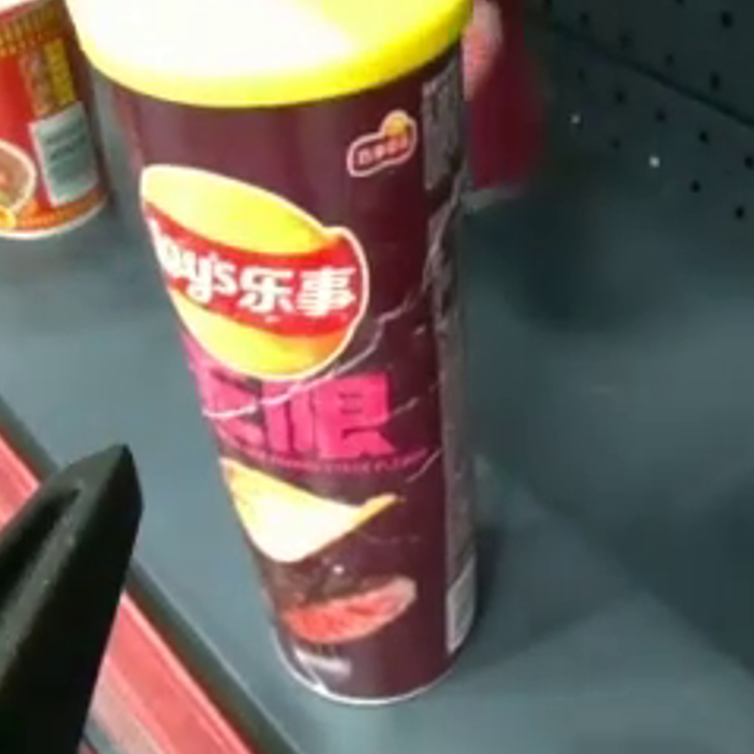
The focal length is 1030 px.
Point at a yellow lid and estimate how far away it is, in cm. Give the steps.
Pixel: (216, 26)
Edges: (77, 28), (462, 28)
Span in the image = 462 - 77 = 385 px
Real span: about 6.4 cm
Distance from the camera = focal length * real span / span in the image = 1030 * 6.4 / 385 = 17.1 cm
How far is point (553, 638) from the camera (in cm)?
33.3
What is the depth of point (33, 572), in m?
0.099
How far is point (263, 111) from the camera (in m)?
0.169
